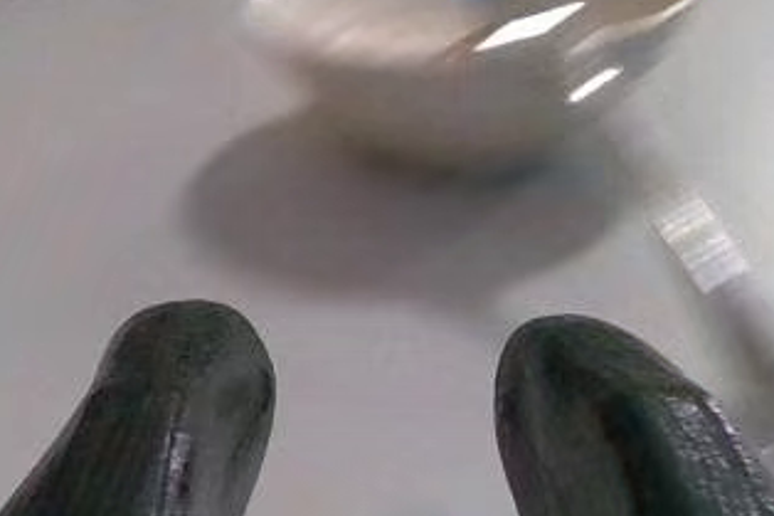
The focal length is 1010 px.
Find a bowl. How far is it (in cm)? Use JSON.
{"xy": [368, 18], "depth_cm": 40.5}
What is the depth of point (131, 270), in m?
0.335
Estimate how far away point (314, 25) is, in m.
0.390
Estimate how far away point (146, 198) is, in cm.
37.8
